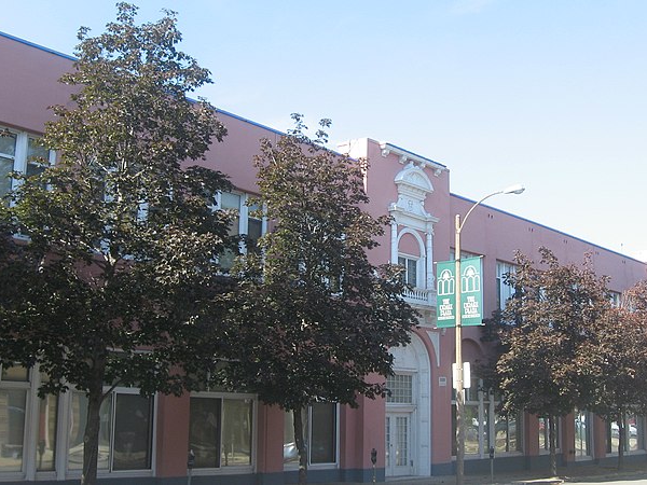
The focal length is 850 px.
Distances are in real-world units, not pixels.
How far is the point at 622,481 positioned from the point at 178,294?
2305 centimetres

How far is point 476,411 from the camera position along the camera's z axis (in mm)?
34220

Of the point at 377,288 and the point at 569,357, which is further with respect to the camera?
the point at 569,357

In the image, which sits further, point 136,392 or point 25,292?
point 136,392

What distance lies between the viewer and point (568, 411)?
103 ft

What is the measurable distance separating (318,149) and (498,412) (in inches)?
640

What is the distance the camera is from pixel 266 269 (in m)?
19.5

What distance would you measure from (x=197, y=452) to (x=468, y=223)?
15.8 metres

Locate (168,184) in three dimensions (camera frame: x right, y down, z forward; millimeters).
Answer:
(-2870, -1070, 15925)

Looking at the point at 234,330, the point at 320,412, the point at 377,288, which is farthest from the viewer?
the point at 320,412

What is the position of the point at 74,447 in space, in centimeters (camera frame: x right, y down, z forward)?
(-584, 483, 2021)

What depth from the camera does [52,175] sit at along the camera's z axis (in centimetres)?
1549

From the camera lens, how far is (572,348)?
30316mm

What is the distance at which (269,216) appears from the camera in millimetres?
20814

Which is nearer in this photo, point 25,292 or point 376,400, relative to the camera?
point 25,292

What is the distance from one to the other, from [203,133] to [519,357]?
1743 cm

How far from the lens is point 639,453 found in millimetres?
46544

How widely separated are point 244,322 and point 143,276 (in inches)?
147

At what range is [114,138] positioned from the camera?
1569 cm

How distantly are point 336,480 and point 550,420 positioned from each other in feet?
31.8

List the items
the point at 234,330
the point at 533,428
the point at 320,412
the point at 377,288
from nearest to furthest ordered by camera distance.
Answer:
the point at 234,330
the point at 377,288
the point at 320,412
the point at 533,428

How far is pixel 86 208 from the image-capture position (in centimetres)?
1508

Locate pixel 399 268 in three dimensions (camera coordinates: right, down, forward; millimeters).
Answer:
(1950, 678, 21885)
